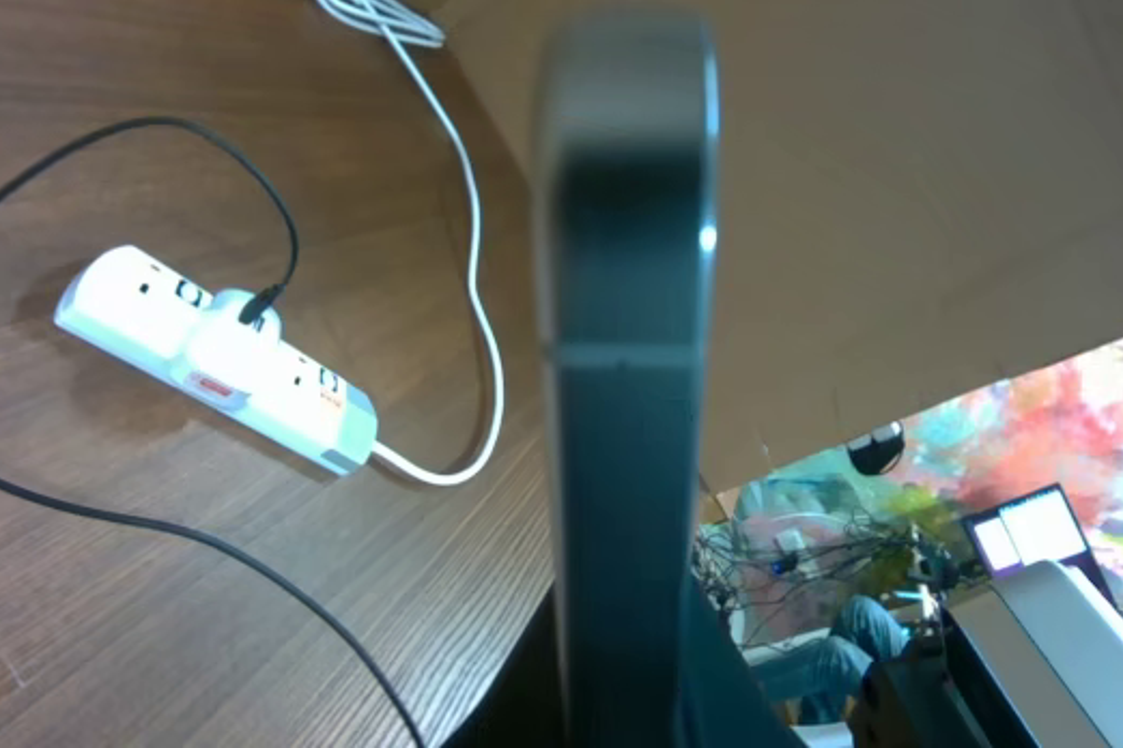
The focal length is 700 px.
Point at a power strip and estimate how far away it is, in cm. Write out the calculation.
Position in the image: (136, 308)
Endpoints: (83, 271), (375, 427)
Apparent size = sqrt((375 - 83)^2 + (427 - 271)^2) = 331 px
Real size: about 20.1 cm
Depth = focal length * real size / apparent size = 700 * 20.1 / 331 = 42.5 cm
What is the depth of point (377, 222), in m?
0.66
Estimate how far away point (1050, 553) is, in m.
2.31
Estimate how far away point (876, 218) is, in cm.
85.8
